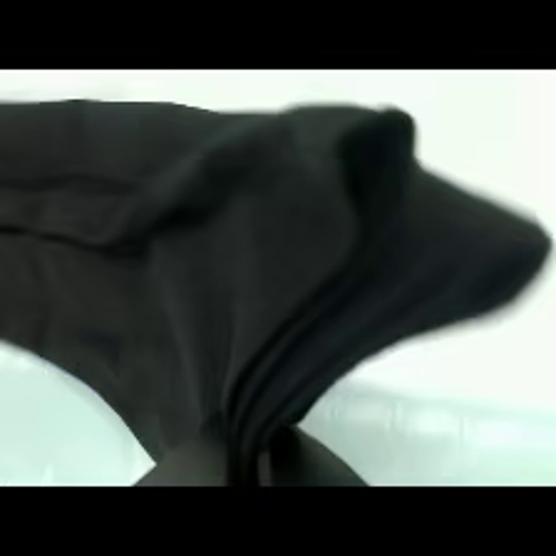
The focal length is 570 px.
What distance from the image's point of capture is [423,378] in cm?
30.9

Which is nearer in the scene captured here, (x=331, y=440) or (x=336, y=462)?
(x=336, y=462)

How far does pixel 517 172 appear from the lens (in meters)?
0.27

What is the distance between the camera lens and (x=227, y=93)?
342 mm

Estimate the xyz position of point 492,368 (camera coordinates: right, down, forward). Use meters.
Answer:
(0.128, 0.031, 0.291)

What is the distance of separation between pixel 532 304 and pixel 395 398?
0.283 feet

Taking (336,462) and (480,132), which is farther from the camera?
(480,132)

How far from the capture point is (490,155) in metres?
0.28

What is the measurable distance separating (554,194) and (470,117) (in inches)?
2.13

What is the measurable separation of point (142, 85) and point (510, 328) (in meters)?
0.27

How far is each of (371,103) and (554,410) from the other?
18.1 centimetres

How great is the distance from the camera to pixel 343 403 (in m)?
0.34

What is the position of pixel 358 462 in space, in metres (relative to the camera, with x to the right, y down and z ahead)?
(0.069, 0.090, 0.334)

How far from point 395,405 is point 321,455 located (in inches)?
7.28

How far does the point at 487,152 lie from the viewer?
0.908 ft

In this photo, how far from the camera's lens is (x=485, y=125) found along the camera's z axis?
0.28 metres

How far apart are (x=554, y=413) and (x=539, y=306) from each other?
0.05 metres

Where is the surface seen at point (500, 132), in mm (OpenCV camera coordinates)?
(124, -84, 273)

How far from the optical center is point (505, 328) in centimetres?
28.5

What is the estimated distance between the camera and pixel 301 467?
0.461 feet
